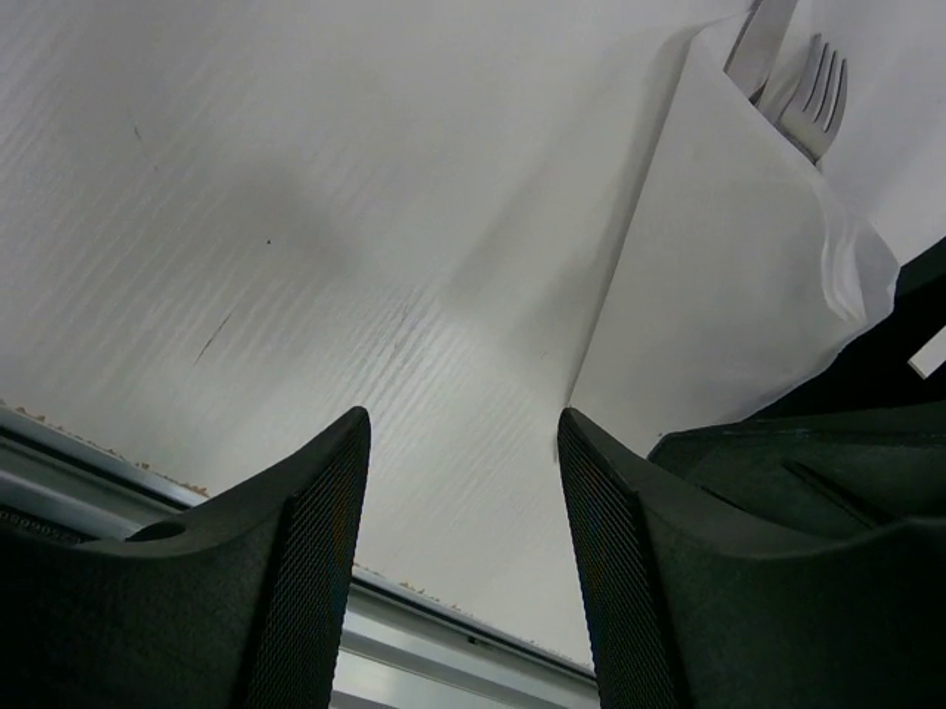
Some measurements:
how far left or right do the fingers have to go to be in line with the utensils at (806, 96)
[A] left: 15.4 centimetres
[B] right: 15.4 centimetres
B
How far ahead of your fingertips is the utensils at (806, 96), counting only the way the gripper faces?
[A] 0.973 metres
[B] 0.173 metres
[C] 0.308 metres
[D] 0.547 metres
B
